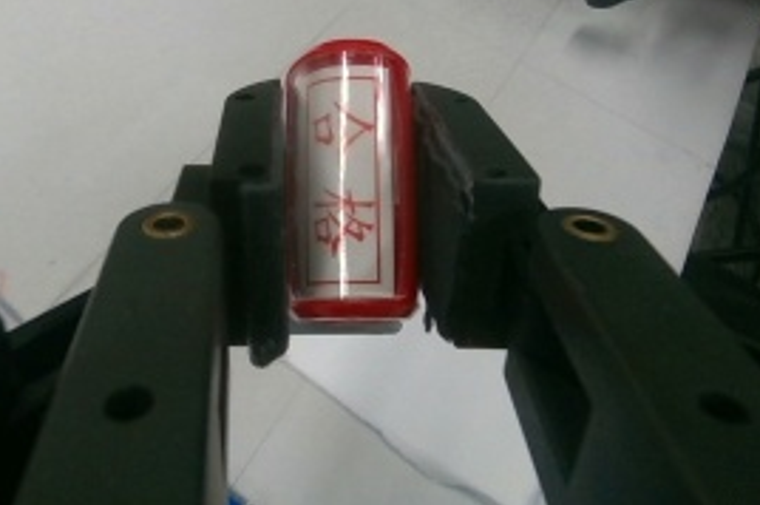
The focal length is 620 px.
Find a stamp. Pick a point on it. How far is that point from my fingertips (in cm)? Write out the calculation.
Where the fingertips would meet: at (330, 166), depth ≈ 10.8 cm
Stamp: at (350, 188), depth ≈ 10.3 cm
Forward = object depth − fingertip depth = 10.3 − 10.8 = -0.5 cm
Right of the fingertips ≈ 0.3 cm
Down from the fingertips ≈ 0.4 cm
Distance = √(forward² + right² + down²) = √((-0.5)² + 0.3² + 0.4²) = 0.7 cm
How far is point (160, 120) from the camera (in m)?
0.28
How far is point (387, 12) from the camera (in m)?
0.33
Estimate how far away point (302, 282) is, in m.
0.10
